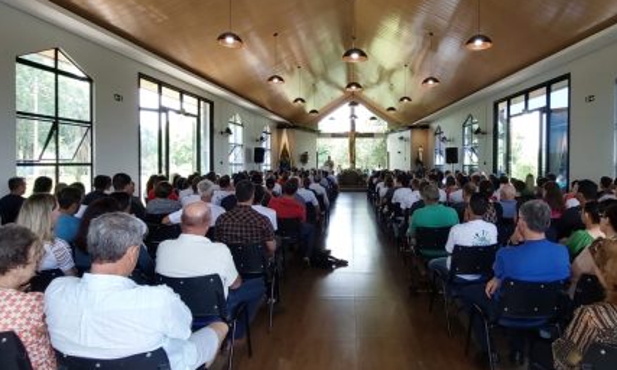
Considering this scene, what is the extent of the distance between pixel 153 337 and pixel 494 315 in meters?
1.94

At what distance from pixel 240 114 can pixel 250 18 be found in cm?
773

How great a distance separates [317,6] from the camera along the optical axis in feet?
31.4

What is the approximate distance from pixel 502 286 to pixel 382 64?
13.2 m

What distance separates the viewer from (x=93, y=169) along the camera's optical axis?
24.7ft

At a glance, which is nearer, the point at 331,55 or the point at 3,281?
the point at 3,281

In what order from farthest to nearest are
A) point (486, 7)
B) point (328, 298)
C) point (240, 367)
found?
1. point (486, 7)
2. point (328, 298)
3. point (240, 367)

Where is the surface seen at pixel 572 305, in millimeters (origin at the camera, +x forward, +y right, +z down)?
(2605, 1569, 714)

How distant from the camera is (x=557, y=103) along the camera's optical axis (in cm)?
934

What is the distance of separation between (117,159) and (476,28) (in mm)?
7093

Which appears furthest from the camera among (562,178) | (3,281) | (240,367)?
(562,178)

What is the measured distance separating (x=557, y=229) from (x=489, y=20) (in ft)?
16.5

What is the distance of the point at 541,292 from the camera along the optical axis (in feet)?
8.38

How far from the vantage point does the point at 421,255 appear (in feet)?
15.3

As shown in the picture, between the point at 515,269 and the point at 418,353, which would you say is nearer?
the point at 515,269

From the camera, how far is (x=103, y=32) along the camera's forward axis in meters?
6.79

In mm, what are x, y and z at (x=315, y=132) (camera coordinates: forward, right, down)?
(25523, 449, -3021)

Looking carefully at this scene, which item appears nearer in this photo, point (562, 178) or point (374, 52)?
point (562, 178)

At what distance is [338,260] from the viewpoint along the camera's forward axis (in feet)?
19.4

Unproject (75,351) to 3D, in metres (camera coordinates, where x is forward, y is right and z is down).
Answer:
(1.79, -0.88, 0.63)

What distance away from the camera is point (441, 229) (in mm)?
4433

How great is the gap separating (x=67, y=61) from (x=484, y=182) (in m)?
6.35

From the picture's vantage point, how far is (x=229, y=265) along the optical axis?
2819mm
